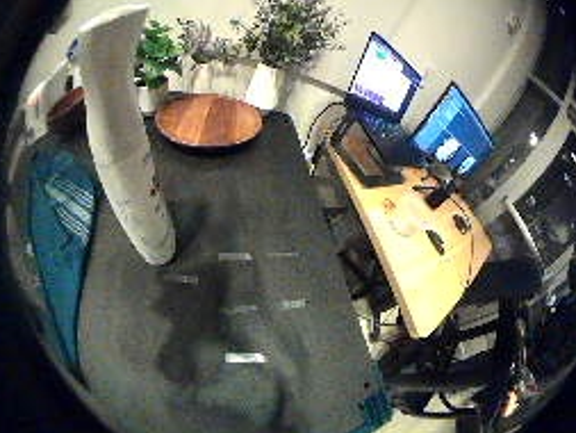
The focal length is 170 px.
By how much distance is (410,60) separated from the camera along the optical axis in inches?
15.48

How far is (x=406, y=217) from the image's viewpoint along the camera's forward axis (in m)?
0.36

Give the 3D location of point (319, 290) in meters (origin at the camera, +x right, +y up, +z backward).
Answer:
(0.046, -0.114, -0.251)

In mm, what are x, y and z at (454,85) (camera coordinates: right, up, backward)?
(677, 528, -354)

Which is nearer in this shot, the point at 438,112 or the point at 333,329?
the point at 333,329

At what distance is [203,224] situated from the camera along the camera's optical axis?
254mm

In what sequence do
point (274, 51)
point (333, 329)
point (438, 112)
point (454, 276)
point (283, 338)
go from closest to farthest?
point (283, 338) → point (333, 329) → point (274, 51) → point (454, 276) → point (438, 112)

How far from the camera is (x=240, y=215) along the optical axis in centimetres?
28.4

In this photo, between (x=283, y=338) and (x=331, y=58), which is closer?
(x=283, y=338)

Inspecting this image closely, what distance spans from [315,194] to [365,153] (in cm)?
39.6

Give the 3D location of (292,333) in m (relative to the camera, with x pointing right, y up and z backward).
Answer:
(0.001, -0.156, -0.206)

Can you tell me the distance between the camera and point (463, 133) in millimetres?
539

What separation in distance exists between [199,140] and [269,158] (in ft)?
0.53

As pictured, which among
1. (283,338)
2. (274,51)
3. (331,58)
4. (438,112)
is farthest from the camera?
(438,112)

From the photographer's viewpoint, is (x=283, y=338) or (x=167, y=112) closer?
(x=283, y=338)

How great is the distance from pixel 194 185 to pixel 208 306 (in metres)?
0.20

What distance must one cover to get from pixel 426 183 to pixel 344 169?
2.009 feet

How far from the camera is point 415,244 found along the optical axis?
0.40m

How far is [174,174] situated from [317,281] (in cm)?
30.9

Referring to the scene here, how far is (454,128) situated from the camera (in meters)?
0.53

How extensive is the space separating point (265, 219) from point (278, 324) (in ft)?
0.53

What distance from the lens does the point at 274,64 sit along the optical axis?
34.4 centimetres

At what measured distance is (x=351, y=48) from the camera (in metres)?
0.39
